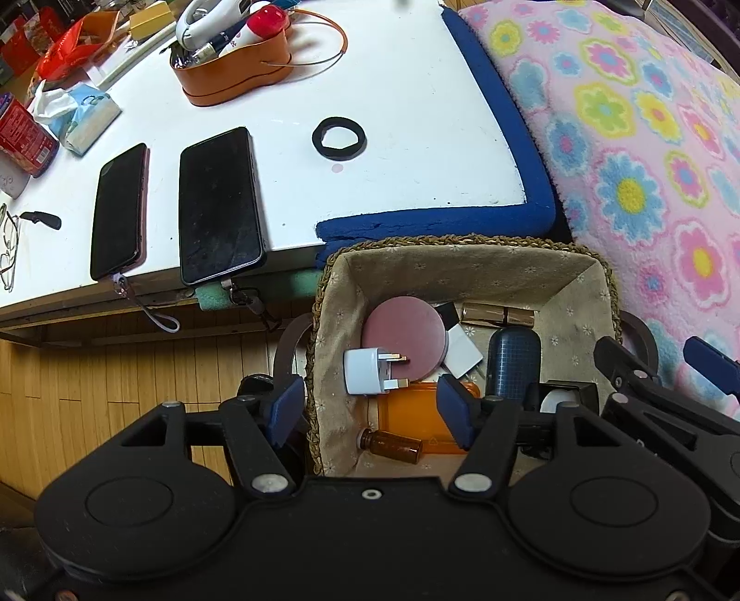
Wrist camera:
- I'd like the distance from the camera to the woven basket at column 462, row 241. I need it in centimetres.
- About 24.5 cm.
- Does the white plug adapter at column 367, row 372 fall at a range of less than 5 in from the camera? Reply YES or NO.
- NO
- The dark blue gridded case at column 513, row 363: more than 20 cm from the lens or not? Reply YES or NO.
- YES
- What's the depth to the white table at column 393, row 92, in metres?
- Around 0.318 m.
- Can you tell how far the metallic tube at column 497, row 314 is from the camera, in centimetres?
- It's about 29.9 cm away.
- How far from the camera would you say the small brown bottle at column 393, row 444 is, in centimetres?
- Roughly 25.5 cm from the viewpoint.
